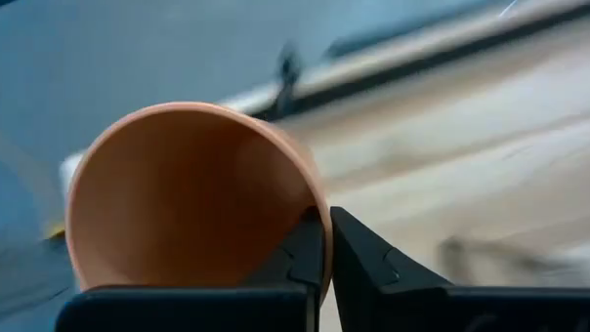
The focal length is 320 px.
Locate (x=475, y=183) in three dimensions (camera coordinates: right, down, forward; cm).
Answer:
(18.2, 1.7, 31.4)

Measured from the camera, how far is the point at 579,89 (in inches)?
12.11

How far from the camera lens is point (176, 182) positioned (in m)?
0.15

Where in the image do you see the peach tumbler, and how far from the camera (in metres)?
[187, 200], 0.155 metres

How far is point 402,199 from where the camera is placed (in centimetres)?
32.4

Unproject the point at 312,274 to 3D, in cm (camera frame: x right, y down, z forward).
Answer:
(0.3, 2.1, 6.1)

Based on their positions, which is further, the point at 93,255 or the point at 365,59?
the point at 365,59

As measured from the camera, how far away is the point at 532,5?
32.7cm

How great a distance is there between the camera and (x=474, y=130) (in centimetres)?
32.0

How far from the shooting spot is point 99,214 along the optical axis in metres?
0.11

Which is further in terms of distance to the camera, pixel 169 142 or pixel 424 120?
pixel 424 120

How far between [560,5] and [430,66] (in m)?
0.15

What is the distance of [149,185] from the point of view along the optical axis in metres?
0.13

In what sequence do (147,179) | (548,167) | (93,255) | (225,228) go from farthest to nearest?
1. (548,167)
2. (225,228)
3. (147,179)
4. (93,255)

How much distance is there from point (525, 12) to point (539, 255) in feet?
0.82

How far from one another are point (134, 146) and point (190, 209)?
0.05 meters

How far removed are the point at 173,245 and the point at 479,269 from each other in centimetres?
29.3

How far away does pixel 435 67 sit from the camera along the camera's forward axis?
335mm
